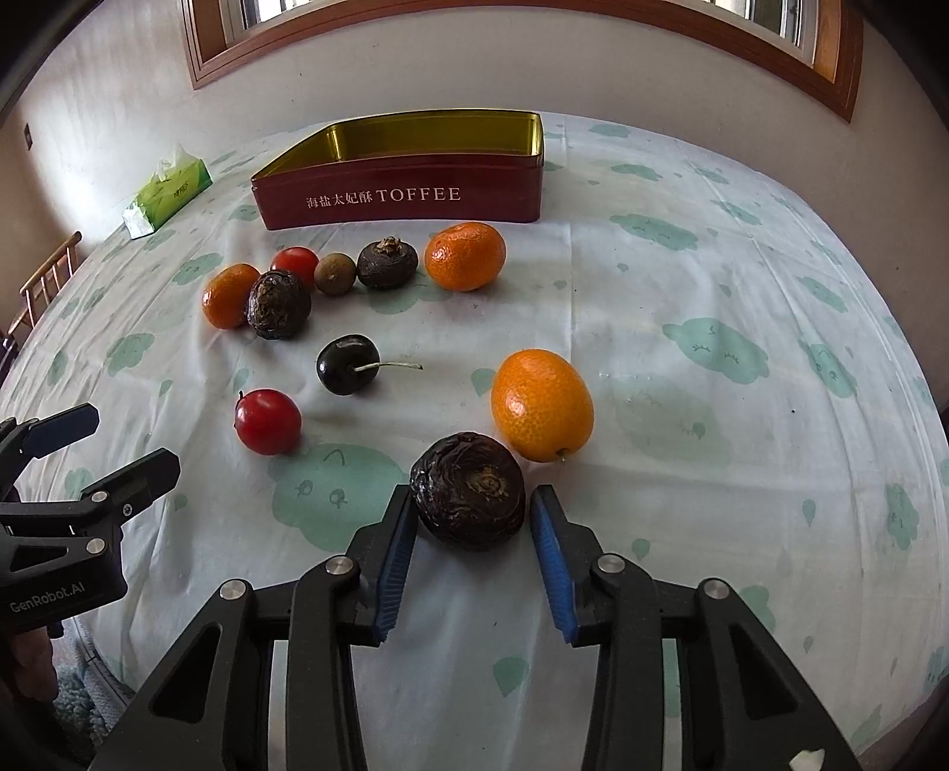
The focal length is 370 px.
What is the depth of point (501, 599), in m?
0.11
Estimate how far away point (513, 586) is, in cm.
11.2
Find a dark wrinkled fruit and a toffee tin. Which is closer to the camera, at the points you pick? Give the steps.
Dark wrinkled fruit: pixel (467, 499), depth ≈ 10.3 cm
Toffee tin: pixel (404, 196), depth ≈ 22.7 cm
Depths: 10.3 < 22.7
Answer: dark wrinkled fruit
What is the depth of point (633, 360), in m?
0.16
